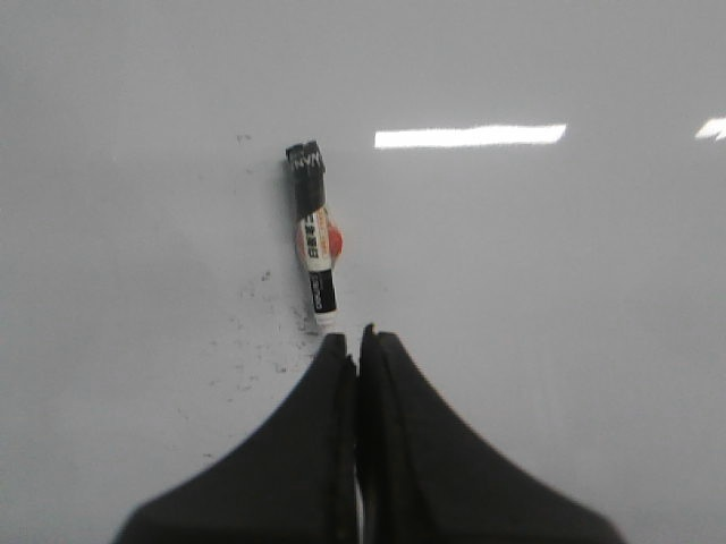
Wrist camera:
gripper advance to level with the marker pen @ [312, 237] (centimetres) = 22.2
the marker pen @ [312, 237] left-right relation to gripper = left
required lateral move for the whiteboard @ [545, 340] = right
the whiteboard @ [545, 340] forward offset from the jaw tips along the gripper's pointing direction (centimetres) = 23.4
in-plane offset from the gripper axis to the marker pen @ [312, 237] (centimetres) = 2.8 left and 4.0 down
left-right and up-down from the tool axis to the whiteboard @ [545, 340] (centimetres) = 12.6 right and 11.8 down
